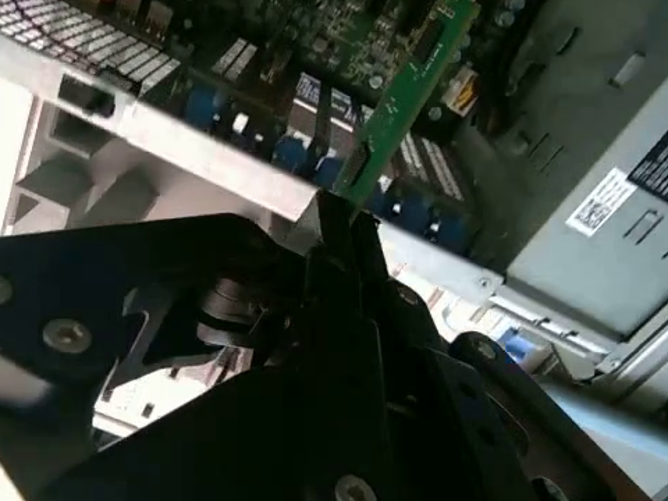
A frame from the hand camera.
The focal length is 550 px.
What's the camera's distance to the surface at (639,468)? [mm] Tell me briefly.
That's 483 millimetres.
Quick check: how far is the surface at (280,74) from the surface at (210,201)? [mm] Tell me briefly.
They're about 130 millimetres apart.
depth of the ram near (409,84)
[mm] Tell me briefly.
Maybe 162 millimetres.
